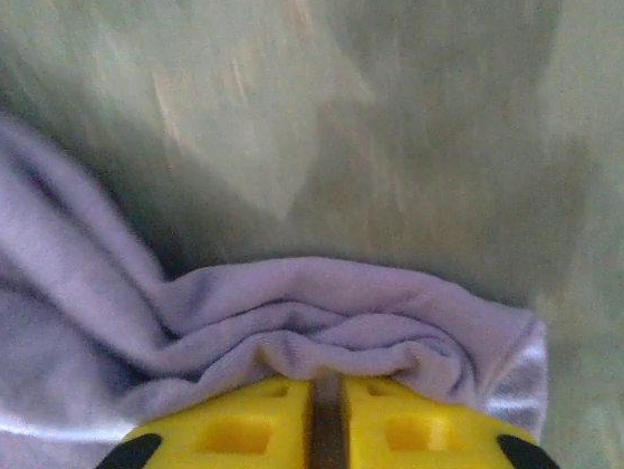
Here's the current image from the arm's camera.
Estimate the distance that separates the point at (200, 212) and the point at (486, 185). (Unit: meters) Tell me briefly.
Best guess: 0.053 meters.
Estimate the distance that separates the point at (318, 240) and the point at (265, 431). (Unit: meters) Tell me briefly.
Best guess: 0.034 meters.
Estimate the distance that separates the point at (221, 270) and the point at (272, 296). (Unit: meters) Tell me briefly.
Best guess: 0.011 meters.
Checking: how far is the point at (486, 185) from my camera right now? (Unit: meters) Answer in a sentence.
Its depth is about 0.069 meters.
